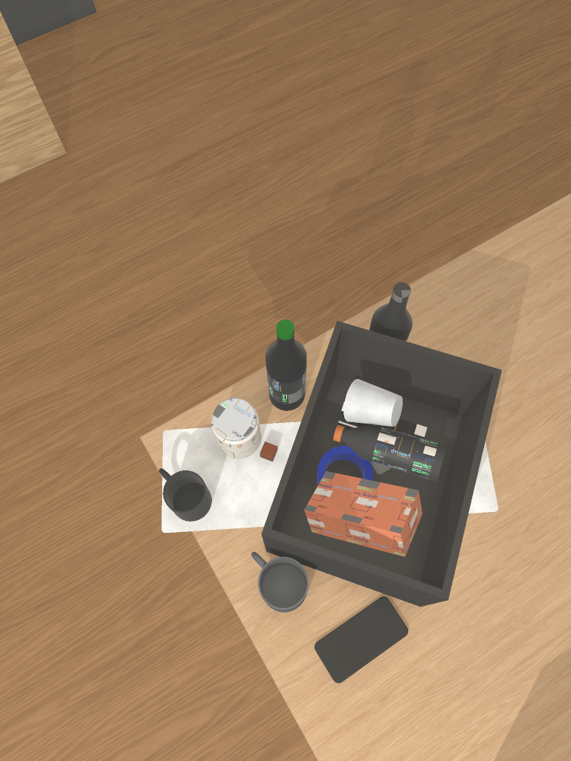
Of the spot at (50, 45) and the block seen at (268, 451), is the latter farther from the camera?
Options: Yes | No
No
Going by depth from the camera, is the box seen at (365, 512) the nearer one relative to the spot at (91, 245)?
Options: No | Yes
Yes
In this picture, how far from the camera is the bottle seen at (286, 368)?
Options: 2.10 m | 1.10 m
1.10 m
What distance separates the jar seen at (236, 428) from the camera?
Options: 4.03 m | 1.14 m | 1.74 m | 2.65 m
1.14 m
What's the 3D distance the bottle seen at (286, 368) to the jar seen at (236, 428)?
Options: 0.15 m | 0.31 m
0.15 m
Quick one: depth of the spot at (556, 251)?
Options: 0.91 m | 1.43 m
1.43 m
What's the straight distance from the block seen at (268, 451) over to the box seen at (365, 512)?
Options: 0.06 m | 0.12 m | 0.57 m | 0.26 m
0.26 m
